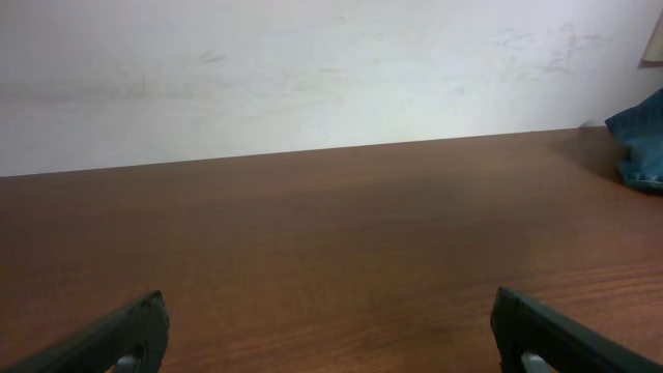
Estimate how far from the lens the pale wall @ (310, 84) is. Use inches. Just the number.
=> 23.0
At what distance from the camera does the surface at (464, 69) appear? Use inches. Just the number.
=> 25.0
What's the depth of the surface at (153, 219) in this frame? Use inches. Just the number.
=> 17.3
How far away does the surface at (462, 60) sit from the point where this was shot? Use inches. Just the number.
=> 24.7
So how far away from us is the surface at (637, 319) in this picture? Use inches. Just the number.
=> 11.9
How far into the scene is the surface at (514, 87), counting from the camera? Use inches. Just the number.
=> 26.6
How far are the pale wall @ (310, 84) and the surface at (514, 87) from each other? Use inches. Just the number.
=> 16.5
Who is nearer to the camera, the surface at (266, 192) or the surface at (553, 249)?
=> surface at (553, 249)
